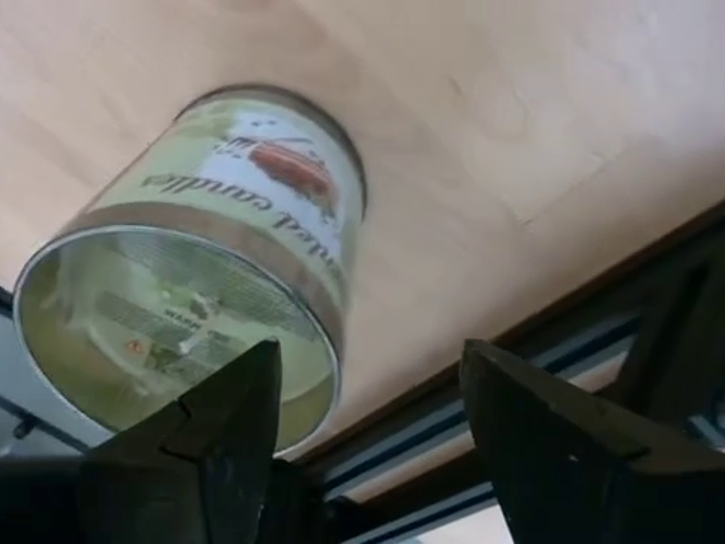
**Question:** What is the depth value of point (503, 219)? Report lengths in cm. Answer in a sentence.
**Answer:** Seen from the camera, point (503, 219) lies at a depth of 19cm.

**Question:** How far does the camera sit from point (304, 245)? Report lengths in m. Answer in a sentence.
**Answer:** The camera is separated from point (304, 245) by 0.11m.

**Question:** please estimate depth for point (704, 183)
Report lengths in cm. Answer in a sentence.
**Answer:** Seen from the camera, point (704, 183) lies at a depth of 17cm.

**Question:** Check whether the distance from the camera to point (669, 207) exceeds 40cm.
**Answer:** no

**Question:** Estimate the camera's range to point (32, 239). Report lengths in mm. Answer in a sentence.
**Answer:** The z-distance from the camera to point (32, 239) is 203mm.

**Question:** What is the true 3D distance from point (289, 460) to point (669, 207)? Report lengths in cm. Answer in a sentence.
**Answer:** A straight line from point (289, 460) to point (669, 207) would be 23cm long.

